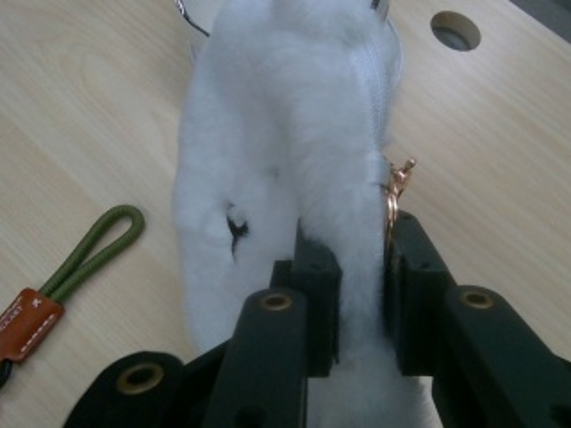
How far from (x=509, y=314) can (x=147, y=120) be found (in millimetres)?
268

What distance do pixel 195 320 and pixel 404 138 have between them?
0.689 feet

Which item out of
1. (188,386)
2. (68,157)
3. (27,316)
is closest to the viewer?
(188,386)

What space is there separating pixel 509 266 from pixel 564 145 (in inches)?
5.32

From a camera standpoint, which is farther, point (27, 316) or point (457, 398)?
point (27, 316)

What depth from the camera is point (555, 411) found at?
45 millimetres

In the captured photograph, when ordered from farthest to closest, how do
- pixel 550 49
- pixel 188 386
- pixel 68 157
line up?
1. pixel 550 49
2. pixel 68 157
3. pixel 188 386

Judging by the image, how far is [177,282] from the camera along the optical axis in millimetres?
240

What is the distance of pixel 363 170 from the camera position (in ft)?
0.288

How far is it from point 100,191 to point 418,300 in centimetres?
23.4

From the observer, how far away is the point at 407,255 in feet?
0.260

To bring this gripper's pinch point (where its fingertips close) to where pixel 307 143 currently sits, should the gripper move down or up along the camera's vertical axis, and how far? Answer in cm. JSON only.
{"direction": "up", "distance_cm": 2.3}

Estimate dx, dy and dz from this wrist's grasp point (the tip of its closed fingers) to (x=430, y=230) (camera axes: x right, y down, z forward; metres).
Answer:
(0.084, 0.005, 0.155)

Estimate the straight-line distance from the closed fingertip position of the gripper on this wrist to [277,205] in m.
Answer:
0.025

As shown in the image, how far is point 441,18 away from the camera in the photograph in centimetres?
35.8

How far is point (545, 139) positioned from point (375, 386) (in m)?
0.321

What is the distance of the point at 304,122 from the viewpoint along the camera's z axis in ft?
0.306

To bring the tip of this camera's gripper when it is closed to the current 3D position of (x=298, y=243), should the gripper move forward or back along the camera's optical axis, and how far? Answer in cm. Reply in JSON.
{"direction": "back", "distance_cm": 2.1}

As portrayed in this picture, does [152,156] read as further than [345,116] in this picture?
Yes

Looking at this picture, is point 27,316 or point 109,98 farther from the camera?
point 109,98

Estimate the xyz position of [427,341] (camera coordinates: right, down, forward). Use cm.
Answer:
(2.9, 2.6, 7.6)

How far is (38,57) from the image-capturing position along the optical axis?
11.46 inches

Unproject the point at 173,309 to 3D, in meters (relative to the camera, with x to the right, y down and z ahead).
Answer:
(-0.065, 0.056, 0.234)

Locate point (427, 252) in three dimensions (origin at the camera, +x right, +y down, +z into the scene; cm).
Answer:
(3.0, 0.8, 8.1)

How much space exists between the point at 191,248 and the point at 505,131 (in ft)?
0.916

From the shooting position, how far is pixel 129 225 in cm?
25.0

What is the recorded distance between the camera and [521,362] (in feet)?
0.172
